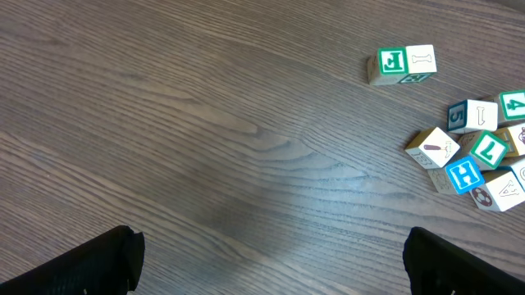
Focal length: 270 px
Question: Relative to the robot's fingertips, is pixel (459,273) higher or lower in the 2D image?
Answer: Lower.

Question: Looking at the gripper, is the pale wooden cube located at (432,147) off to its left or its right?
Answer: Right.

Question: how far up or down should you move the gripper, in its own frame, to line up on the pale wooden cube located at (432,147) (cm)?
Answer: 4.4 cm down.

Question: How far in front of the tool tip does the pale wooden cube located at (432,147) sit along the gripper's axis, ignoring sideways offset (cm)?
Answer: 16.8 cm.

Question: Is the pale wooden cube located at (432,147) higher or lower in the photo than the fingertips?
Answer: Higher.

